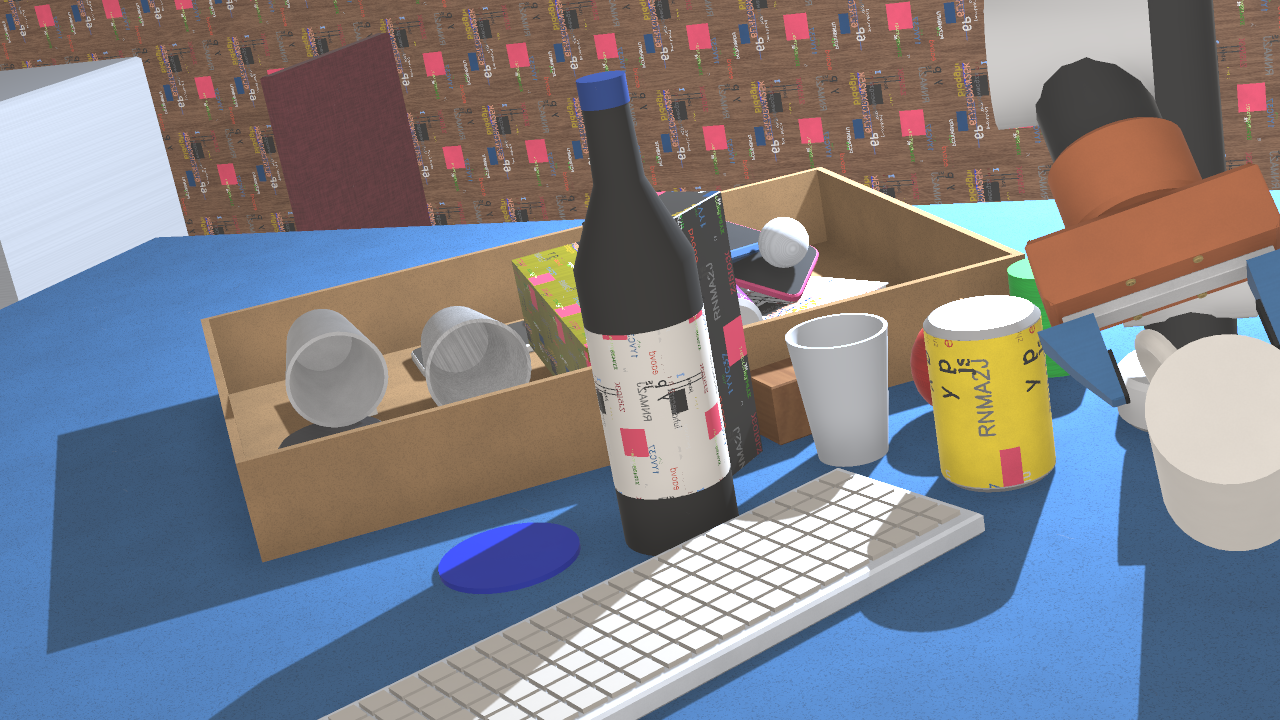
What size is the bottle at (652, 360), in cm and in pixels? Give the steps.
Real size ≈ 29.6 cm
Edges: (598, 73), (686, 540)
Size in pixels = √((686 − 598)² + (540 − 73)²) = 475 px
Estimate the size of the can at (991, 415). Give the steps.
Real size ≈ 12.5 cm
Edges: (979, 296), (1000, 491)
Size in pixels = √((1000 − 979)² + (491 − 296)²) = 196 px
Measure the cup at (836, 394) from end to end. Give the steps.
Real size ≈ 10.7 cm
Edges: (836, 314), (837, 466)
Size in pixels = √((837 − 836)² + (466 − 314)²) = 152 px
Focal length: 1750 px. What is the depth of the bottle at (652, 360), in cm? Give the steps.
Depth = focal length × real size ÷ size in pixels = 1750 × 29.6 ÷ 475 = 109.1 cm
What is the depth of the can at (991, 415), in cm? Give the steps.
Depth = focal length × real size ÷ size in pixels = 1750 × 12.5 ÷ 196 = 111.6 cm
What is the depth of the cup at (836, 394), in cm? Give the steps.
Depth = focal length × real size ÷ size in pixels = 1750 × 10.7 ÷ 152 = 123.2 cm
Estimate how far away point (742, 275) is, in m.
1.475
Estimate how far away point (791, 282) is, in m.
1.474
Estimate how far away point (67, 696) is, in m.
1.070
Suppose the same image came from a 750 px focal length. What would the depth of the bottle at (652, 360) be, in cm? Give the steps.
Depth = focal length × real size ÷ size in pixels = 750 × 29.6 ÷ 475 = 46.7 cm
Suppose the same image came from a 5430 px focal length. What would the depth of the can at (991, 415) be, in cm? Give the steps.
Depth = focal length × real size ÷ size in pixels = 5430 × 12.5 ÷ 196 = 346.3 cm
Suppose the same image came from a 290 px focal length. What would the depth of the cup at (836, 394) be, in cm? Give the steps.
Depth = focal length × real size ÷ size in pixels = 290 × 10.7 ÷ 152 = 20.4 cm
